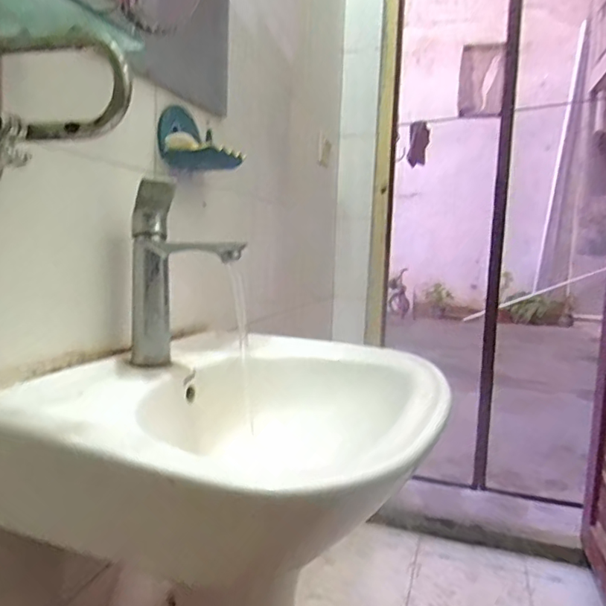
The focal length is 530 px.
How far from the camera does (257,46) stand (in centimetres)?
175.8

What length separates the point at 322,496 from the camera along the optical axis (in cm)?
33.0

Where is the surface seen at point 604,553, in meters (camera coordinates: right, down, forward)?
(0.745, 0.618, 1.296)

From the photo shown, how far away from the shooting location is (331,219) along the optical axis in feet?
5.19

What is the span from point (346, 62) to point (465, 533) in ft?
4.74

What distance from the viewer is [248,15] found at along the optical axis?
171.4 centimetres

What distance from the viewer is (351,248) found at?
1585 millimetres

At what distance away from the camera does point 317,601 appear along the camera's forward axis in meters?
1.26

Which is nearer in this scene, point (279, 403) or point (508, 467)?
point (279, 403)

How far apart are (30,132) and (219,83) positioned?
445 mm

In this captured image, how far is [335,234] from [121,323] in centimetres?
102.8

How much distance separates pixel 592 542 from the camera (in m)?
1.40

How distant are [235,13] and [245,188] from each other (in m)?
0.60

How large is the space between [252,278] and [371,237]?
40.7 centimetres

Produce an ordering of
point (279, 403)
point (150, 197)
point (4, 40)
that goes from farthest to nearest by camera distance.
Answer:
point (279, 403), point (150, 197), point (4, 40)

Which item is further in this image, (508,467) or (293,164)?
(508,467)

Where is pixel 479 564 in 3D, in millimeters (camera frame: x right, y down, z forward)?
(491, 730, 1467)

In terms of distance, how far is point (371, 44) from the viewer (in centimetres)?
149.5

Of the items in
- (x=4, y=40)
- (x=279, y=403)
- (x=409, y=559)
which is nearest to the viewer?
(x=4, y=40)

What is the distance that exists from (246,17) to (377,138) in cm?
63.7

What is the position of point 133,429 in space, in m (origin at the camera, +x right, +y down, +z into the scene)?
(-0.141, 0.105, 0.438)

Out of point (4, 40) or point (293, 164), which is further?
point (293, 164)

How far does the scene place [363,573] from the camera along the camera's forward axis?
4.562ft
